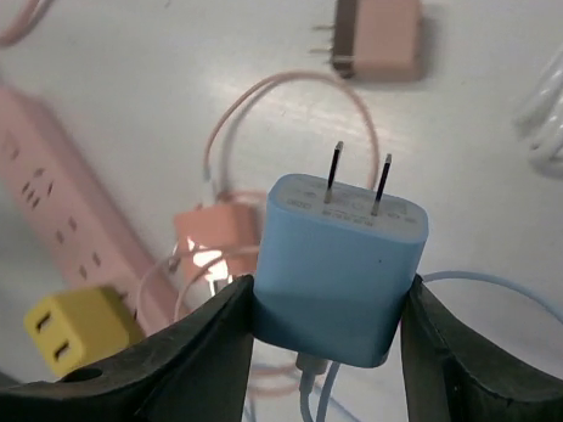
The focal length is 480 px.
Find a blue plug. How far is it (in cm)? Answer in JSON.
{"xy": [341, 252], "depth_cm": 11.9}
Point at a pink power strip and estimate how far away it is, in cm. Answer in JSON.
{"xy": [95, 248], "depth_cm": 28.9}
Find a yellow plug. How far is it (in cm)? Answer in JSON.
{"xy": [79, 327], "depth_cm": 24.4}
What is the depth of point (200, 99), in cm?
30.3
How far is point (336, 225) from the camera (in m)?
0.117
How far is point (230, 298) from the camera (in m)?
0.121
